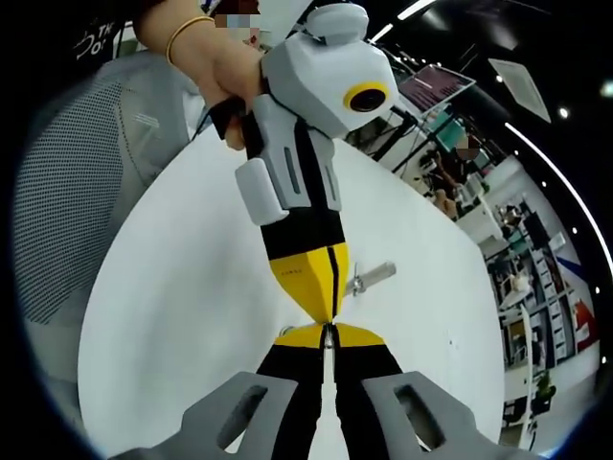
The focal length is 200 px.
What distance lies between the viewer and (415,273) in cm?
36.9

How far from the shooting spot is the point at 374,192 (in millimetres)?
442

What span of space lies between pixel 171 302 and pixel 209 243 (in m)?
0.078

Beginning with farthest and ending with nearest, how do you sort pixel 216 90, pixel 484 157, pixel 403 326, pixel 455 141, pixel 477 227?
1. pixel 484 157
2. pixel 477 227
3. pixel 455 141
4. pixel 403 326
5. pixel 216 90

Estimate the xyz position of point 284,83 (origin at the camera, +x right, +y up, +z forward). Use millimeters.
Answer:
(-17, 73, 78)

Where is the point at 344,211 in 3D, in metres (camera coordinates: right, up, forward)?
(0.043, 0.038, 0.349)

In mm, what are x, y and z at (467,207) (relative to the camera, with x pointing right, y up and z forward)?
(2704, 472, 2948)

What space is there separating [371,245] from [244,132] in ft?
0.953

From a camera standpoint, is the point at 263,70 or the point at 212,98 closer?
the point at 263,70

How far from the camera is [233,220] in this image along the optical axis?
230 mm

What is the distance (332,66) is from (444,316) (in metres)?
0.470

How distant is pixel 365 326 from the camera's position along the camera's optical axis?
248 millimetres

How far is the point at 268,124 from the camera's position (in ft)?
0.274

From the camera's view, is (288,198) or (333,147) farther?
(333,147)

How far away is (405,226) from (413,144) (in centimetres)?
164.8

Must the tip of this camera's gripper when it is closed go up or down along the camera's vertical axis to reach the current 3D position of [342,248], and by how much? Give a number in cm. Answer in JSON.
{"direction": "up", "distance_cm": 5.2}

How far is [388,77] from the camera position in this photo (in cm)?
8.3

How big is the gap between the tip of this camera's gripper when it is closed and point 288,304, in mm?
98

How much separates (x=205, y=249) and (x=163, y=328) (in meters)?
0.098

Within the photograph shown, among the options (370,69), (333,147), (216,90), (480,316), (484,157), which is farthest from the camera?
(484,157)

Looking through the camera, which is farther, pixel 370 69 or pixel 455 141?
pixel 455 141

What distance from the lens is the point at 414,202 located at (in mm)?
546

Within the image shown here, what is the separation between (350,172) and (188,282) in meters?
0.382

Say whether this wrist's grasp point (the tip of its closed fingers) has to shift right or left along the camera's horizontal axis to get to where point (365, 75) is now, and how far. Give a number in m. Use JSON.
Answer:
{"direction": "right", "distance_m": 0.020}

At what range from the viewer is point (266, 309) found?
0.198 m

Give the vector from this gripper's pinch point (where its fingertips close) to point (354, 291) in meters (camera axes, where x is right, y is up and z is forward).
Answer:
(0.031, 0.003, 0.069)

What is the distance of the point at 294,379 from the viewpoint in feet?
0.183
